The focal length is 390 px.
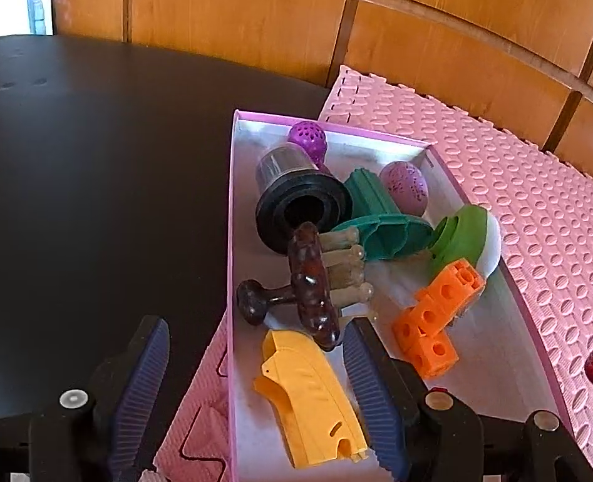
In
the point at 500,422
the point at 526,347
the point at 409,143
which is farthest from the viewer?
the point at 409,143

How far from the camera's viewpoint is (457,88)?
0.526 meters

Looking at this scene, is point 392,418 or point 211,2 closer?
point 392,418

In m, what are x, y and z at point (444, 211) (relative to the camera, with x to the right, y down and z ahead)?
(0.127, -0.023, 0.311)

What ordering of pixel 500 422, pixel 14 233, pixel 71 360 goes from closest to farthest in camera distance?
pixel 500 422
pixel 71 360
pixel 14 233

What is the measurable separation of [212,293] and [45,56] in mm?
572

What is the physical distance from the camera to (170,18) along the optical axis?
1.808ft

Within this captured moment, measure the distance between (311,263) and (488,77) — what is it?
509mm

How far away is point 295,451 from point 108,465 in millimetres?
110

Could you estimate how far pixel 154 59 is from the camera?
0.525 m

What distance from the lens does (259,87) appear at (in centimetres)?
49.8

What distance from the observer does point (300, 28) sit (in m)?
0.526

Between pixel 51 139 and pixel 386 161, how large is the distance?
344mm

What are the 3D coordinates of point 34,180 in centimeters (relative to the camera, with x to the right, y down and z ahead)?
(-23.7, -5.3, 28.9)

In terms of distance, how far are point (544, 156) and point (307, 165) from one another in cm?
49.3

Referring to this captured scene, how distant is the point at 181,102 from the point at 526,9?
507mm

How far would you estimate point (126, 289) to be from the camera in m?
0.232

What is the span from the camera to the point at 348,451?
0.486 feet

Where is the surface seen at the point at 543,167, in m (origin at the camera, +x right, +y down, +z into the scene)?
(0.370, -0.102, 0.480)

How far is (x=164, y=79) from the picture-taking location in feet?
1.566

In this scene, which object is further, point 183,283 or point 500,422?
point 183,283

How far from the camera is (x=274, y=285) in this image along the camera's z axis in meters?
0.224

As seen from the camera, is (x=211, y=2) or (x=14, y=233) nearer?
(x=14, y=233)
